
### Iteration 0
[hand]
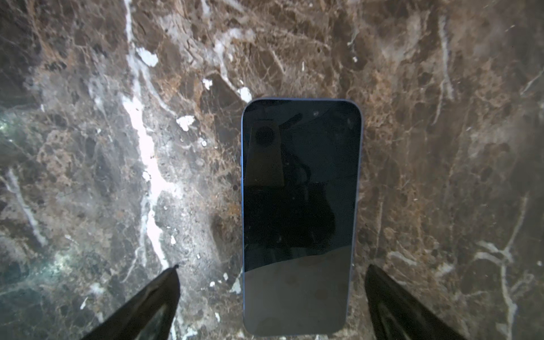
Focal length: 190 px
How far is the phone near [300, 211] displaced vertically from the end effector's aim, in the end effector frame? 1.1 centimetres up

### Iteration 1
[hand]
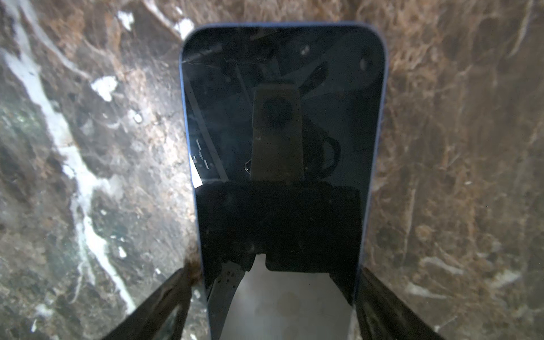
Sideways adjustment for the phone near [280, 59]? 0.4 centimetres right
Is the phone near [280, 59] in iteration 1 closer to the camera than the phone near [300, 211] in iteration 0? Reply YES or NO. YES

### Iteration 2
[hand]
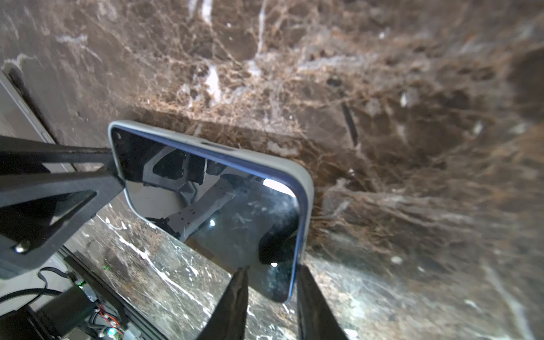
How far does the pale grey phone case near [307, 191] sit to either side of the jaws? 1.7 centimetres right

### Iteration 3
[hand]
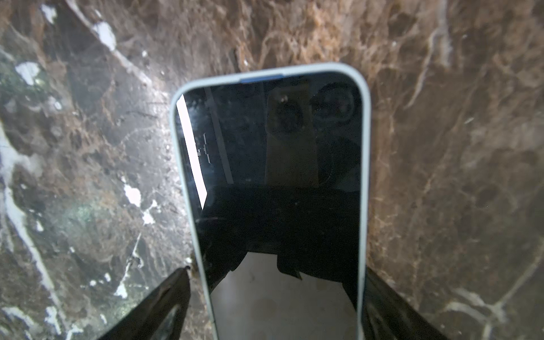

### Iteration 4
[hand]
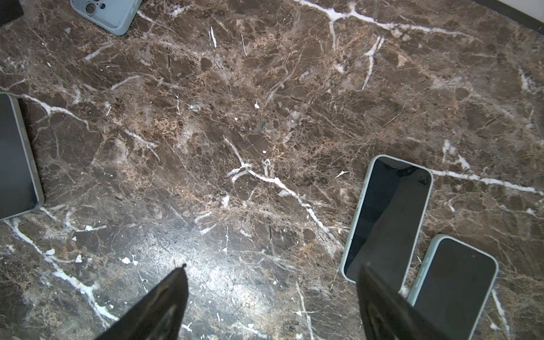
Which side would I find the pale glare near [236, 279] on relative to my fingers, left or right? left
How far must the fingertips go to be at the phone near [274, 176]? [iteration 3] 4.8 centimetres
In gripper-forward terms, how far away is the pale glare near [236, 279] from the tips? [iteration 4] 9.5 centimetres
